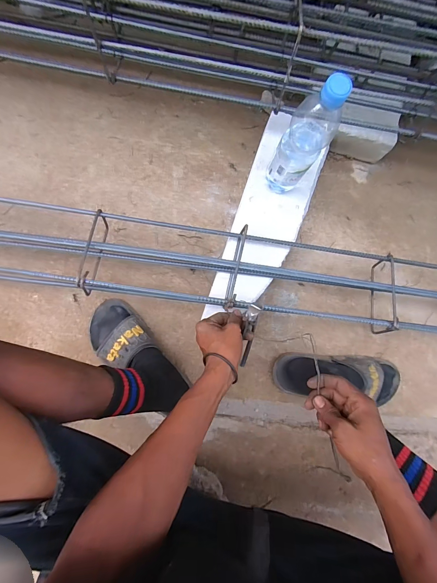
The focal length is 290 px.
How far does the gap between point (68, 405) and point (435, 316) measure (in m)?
0.737

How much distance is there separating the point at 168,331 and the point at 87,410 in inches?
10.31

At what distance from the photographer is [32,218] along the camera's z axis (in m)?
0.602

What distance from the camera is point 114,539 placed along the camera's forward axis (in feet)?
0.861

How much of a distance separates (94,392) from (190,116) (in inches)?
23.44

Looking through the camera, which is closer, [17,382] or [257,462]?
[17,382]

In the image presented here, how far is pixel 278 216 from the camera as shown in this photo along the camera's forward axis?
578 mm

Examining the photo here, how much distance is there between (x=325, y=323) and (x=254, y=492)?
0.376 m

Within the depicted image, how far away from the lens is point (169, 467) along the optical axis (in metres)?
0.314

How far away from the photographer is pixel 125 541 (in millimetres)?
266

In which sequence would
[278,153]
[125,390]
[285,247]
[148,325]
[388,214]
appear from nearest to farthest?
1. [125,390]
2. [278,153]
3. [285,247]
4. [148,325]
5. [388,214]

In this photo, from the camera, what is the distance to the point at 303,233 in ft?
2.169

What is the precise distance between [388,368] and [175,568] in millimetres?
531

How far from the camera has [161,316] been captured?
2.019ft

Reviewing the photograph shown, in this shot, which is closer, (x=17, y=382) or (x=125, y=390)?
(x=17, y=382)

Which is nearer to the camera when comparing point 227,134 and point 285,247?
point 285,247

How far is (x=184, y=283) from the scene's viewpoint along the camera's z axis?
613 millimetres

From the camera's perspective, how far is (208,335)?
1.411ft

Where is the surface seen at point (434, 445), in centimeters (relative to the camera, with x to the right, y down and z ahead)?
(47.3, 33.8, 63.9)

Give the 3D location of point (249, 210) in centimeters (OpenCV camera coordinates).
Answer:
(6.2, -16.1, 58.0)

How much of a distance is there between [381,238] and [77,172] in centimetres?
70.2

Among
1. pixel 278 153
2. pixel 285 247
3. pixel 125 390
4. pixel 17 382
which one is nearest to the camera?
pixel 17 382

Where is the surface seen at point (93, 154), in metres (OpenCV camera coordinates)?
(-0.268, -0.294, 0.626)
